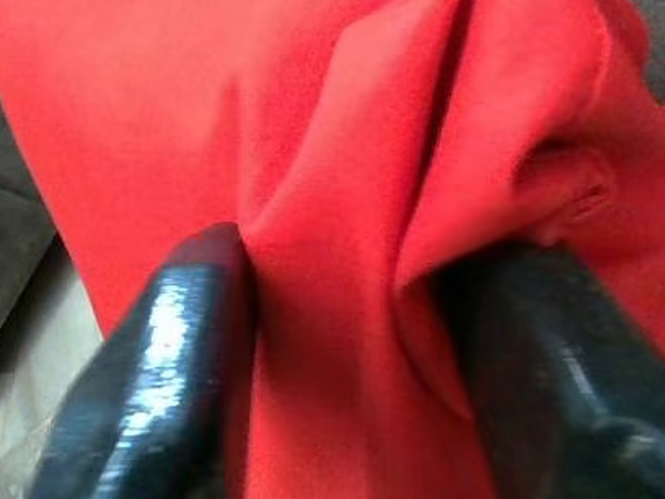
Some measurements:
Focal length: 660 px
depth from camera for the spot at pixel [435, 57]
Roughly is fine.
From the lens, the spot at pixel [435, 57] is about 3 in away.

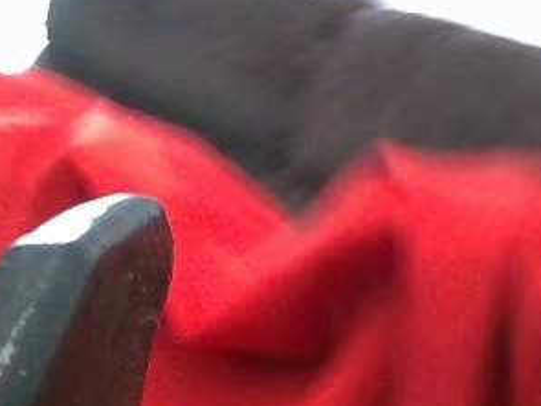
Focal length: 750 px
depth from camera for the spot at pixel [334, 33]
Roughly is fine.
From the lens, the spot at pixel [334, 33] is about 29 in away.

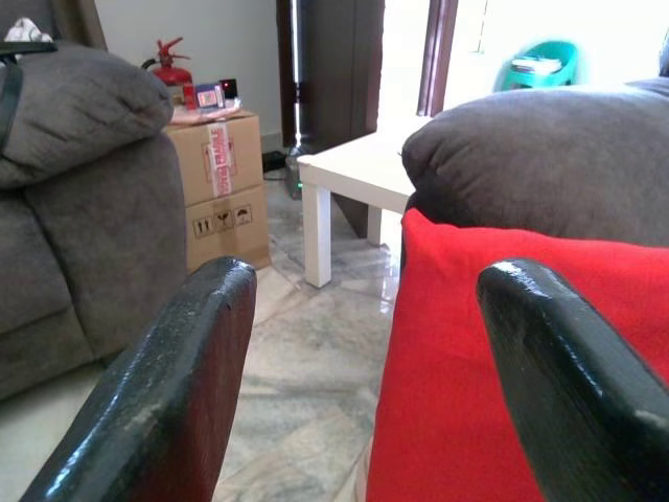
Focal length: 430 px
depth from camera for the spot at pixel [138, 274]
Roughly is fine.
From the lens, the spot at pixel [138, 274] is about 29 in away.

